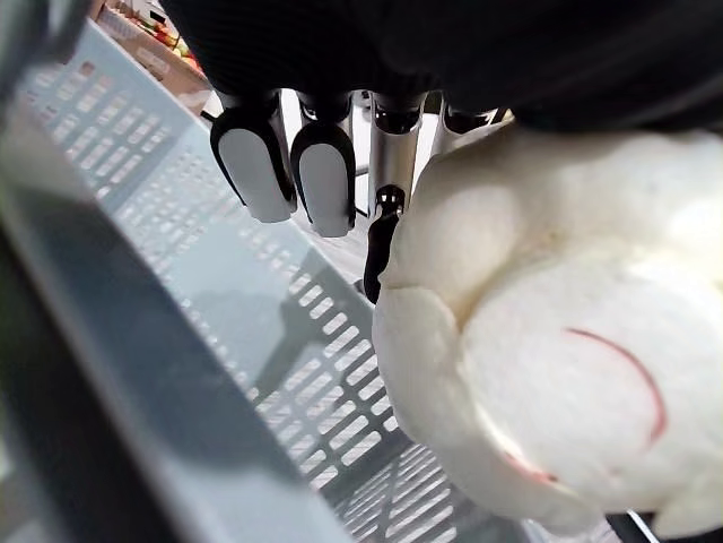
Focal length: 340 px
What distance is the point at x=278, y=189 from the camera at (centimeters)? It's 10.4 cm away.
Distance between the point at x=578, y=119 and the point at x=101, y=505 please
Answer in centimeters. approx 18.1 cm
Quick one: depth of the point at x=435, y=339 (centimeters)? The point at x=435, y=339 sits about 6.9 cm away.
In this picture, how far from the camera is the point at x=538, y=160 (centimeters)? Around 5.7 cm.
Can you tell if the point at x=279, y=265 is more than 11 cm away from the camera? Yes.
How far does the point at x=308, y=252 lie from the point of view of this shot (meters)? About 0.266 m.
